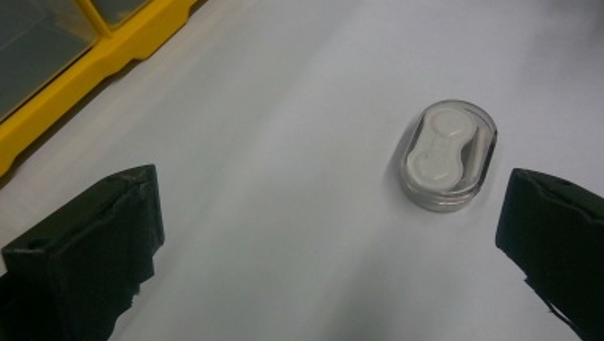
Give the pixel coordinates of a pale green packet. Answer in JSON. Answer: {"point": null}
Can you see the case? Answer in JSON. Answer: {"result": true}
